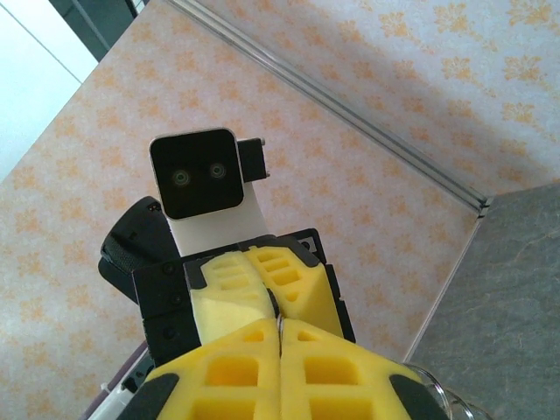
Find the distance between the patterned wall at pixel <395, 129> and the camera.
~79.6 centimeters
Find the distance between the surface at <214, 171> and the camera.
~17.1 centimeters
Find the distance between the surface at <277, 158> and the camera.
~80.8 centimeters
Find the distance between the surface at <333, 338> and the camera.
~7.8 centimeters
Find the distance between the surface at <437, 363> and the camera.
~61.4 centimeters
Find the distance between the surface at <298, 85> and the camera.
~81.4 centimeters
